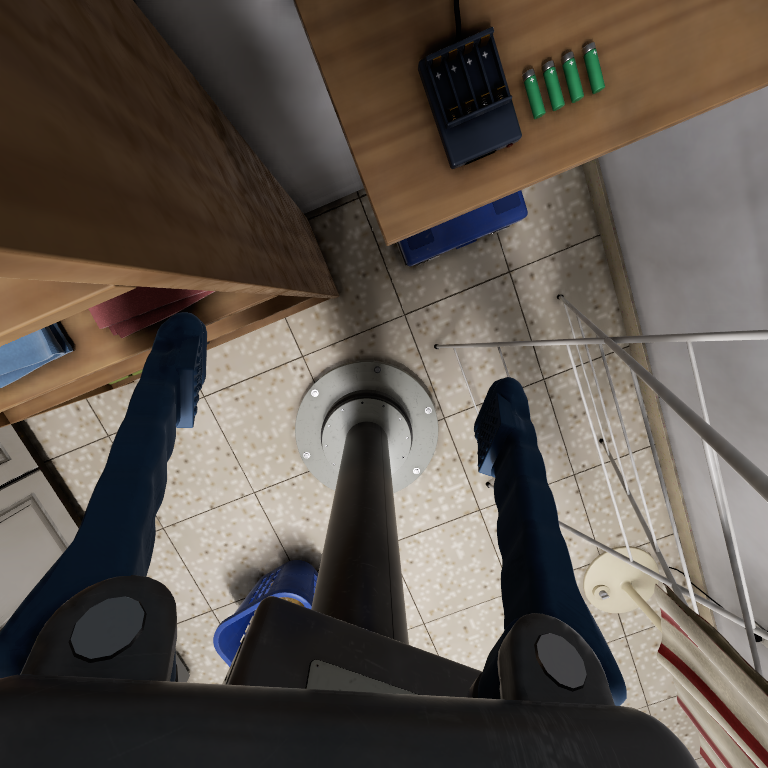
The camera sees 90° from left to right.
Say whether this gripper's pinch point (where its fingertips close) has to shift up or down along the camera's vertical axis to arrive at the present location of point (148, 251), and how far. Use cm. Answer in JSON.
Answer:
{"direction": "up", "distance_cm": 7.1}

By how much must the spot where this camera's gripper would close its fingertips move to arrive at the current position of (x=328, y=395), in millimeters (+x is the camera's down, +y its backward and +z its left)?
(45, -1234, 189)

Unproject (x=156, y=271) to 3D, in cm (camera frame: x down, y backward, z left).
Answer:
(-6.3, -21.6, 12.8)

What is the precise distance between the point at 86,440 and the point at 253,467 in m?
0.636

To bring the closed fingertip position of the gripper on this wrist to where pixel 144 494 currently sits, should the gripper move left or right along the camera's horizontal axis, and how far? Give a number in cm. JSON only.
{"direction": "left", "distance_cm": 3.8}

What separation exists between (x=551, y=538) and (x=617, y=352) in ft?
2.187

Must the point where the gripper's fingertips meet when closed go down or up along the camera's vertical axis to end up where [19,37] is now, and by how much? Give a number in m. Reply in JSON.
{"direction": "up", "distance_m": 0.156}

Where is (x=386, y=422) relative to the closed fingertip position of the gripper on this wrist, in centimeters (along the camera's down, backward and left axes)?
(13.7, -116.4, -2.3)

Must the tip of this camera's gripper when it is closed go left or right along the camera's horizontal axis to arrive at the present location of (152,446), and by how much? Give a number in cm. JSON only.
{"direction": "left", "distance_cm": 4.4}

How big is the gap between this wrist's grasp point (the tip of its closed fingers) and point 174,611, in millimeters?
122

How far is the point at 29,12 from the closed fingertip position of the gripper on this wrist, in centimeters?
24.5

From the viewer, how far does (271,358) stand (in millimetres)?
1422

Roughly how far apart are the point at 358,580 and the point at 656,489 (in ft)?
5.046

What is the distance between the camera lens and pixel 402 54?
450 millimetres

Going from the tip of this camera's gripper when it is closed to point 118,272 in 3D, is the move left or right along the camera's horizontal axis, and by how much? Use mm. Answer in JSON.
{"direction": "left", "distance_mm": 117}

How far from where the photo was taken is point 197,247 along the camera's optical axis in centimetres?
28.4

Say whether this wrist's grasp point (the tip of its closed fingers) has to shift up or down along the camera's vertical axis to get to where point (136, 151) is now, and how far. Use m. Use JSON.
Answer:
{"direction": "up", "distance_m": 0.147}

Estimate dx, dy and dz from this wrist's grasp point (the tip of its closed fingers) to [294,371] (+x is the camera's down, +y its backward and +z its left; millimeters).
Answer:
(-44, -1258, 320)

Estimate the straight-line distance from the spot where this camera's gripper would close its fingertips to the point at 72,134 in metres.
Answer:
0.182

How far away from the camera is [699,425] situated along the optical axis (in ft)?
1.257
